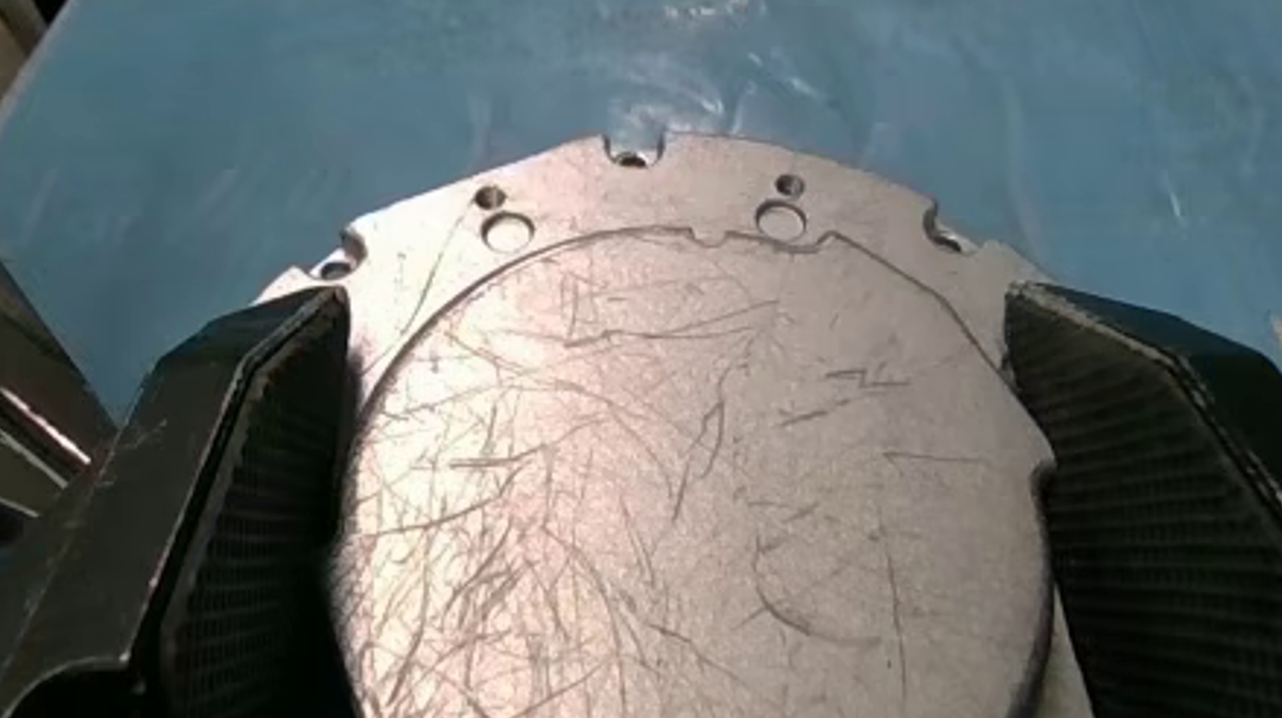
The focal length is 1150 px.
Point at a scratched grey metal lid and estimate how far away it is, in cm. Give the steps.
Location: (693, 593)
Endpoints: (344, 538), (1035, 513)
Span in the image = √((1035 - 344)² + (538 - 513)²) = 691 px
True span ≈ 4.9 cm
Depth = focal length · true span / span in the image = 1150 · 4.9 / 691 = 8.2 cm
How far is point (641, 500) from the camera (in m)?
0.081
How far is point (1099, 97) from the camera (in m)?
0.241
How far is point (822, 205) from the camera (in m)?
0.106
